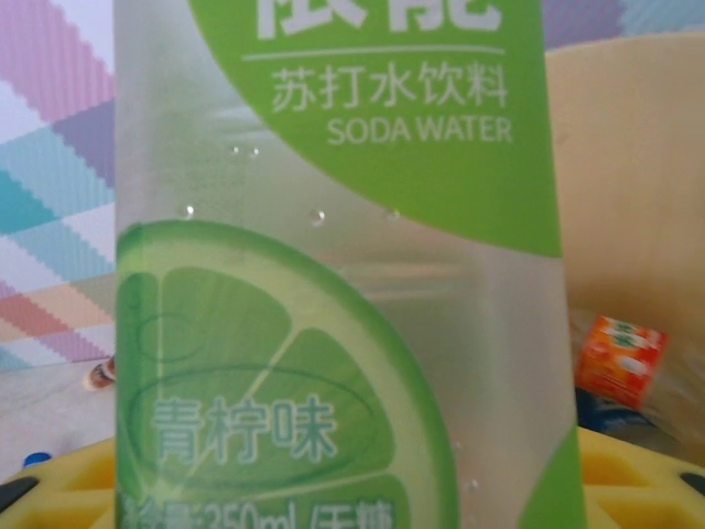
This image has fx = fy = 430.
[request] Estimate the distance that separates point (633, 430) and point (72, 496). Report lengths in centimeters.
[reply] 35.6 centimeters
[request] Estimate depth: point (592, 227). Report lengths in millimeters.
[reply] 292 millimeters
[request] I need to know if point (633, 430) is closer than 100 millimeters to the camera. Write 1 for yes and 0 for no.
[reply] 0
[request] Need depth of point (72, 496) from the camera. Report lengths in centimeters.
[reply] 5.8 centimeters
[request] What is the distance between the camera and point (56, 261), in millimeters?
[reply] 510 millimeters
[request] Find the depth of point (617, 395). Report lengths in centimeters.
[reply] 29.3 centimeters
